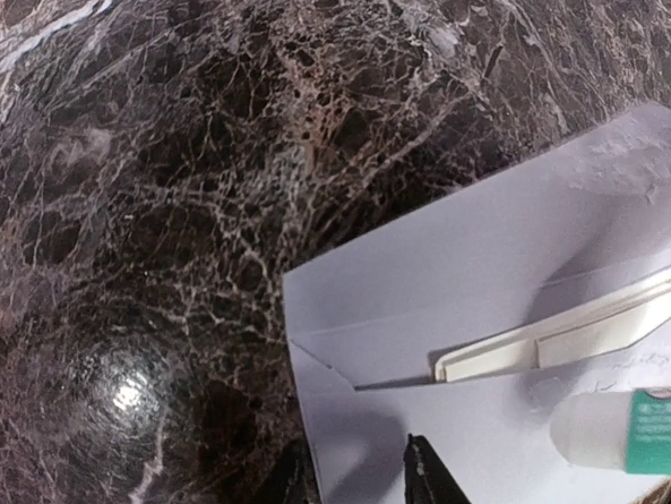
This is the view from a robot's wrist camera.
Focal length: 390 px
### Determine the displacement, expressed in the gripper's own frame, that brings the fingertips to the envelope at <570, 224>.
right: 2.7 in, up: 1.9 in, forward: 1.7 in

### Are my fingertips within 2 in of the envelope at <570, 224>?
no

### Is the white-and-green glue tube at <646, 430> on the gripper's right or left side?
right

